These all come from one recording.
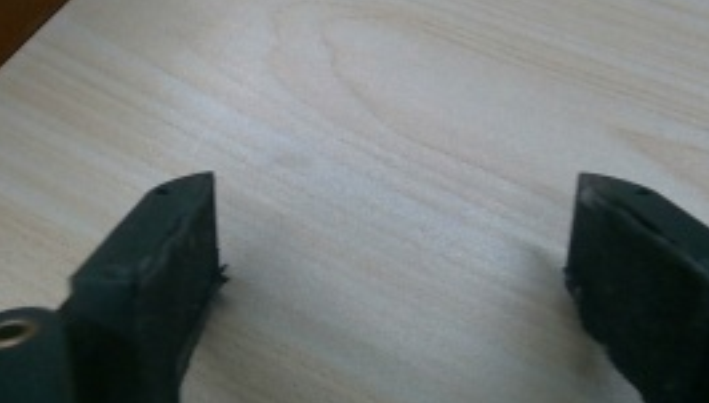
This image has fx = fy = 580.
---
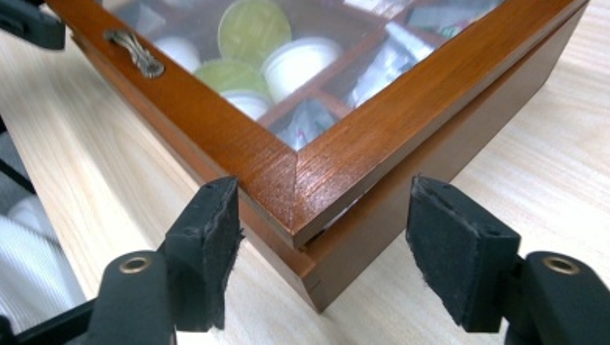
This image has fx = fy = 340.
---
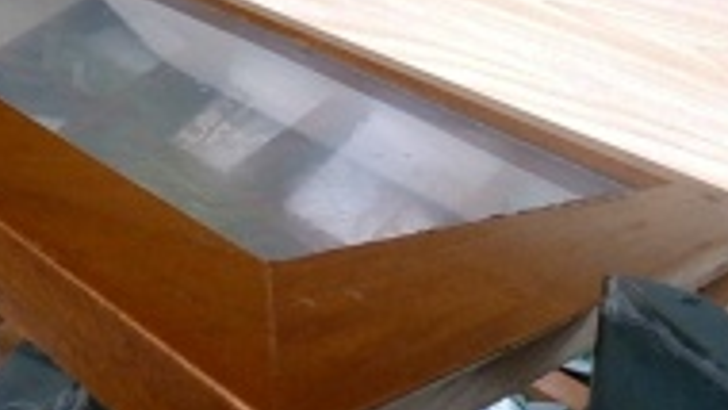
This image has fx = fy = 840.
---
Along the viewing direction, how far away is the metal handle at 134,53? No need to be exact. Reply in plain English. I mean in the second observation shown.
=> The camera is 161 mm from the metal handle at 134,53.
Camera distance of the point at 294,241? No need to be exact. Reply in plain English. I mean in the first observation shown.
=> Maybe 111 mm.
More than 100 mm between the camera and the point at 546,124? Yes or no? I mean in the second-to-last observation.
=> yes
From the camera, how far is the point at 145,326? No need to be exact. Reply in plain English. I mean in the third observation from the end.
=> Depth: 66 mm.
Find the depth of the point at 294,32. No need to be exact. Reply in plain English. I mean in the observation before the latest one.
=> It's roughly 204 mm from the lens.
